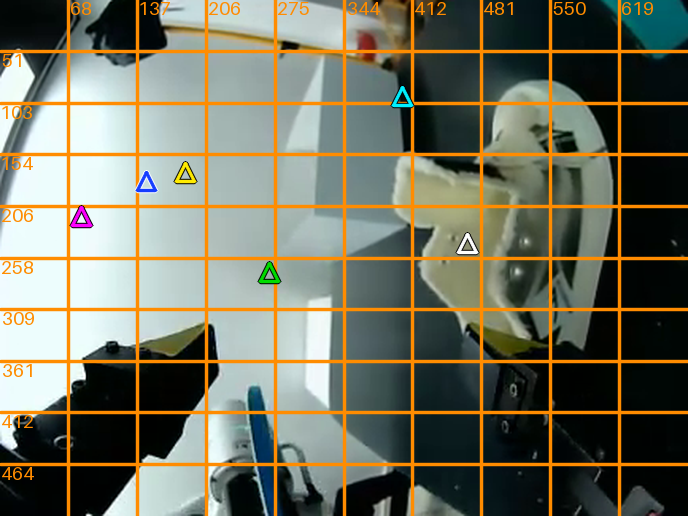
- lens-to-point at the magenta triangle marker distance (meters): 1.33
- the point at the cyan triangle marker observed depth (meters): 0.51
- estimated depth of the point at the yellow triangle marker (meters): 1.54
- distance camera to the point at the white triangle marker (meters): 0.24
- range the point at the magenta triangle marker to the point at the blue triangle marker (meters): 0.42
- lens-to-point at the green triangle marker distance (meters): 1.62
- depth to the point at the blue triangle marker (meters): 1.47
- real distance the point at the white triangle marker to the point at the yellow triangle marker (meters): 1.64
